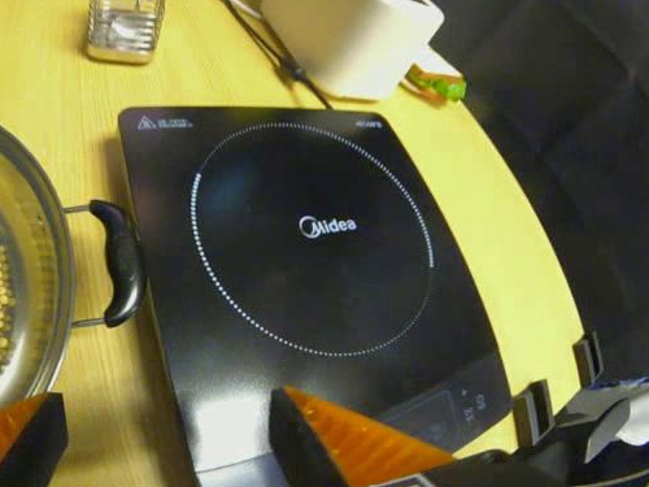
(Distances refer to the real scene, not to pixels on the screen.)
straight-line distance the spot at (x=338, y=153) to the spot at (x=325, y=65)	176 mm
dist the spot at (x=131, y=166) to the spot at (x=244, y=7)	430 mm
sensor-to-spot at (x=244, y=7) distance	512 mm
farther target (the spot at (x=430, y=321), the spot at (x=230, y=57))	the spot at (x=230, y=57)
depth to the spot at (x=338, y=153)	341 mm
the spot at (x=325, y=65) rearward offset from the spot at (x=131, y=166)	202 mm
